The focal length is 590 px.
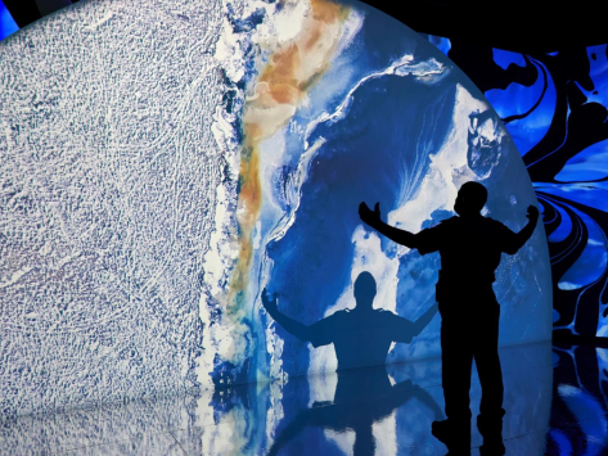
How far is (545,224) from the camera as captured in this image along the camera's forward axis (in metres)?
5.10

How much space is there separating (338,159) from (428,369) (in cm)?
154

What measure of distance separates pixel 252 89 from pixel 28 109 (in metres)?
1.24

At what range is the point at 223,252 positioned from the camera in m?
3.51

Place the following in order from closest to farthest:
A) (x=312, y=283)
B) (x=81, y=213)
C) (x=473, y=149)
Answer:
(x=81, y=213) → (x=312, y=283) → (x=473, y=149)

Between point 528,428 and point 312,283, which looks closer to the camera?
point 528,428

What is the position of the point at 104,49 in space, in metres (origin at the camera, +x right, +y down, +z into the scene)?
(-1.07, -0.96, 3.22)

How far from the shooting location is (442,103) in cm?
434

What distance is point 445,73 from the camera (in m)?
4.34

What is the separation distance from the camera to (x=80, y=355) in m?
3.19

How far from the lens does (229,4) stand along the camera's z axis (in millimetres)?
3532

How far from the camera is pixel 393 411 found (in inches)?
118

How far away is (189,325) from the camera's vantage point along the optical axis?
343cm

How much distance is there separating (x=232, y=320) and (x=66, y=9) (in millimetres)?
1915

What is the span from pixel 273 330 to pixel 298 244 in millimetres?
561

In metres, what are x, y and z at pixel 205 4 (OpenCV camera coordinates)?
(-0.57, -1.30, 3.47)

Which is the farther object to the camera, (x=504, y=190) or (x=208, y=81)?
(x=504, y=190)

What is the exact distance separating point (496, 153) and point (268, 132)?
1997mm

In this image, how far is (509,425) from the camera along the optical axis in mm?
2675

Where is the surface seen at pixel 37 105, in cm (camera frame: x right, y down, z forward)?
(-135, -62, 306)

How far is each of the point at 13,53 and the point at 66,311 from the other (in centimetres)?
133

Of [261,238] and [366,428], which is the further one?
[261,238]

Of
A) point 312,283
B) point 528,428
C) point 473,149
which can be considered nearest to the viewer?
point 528,428
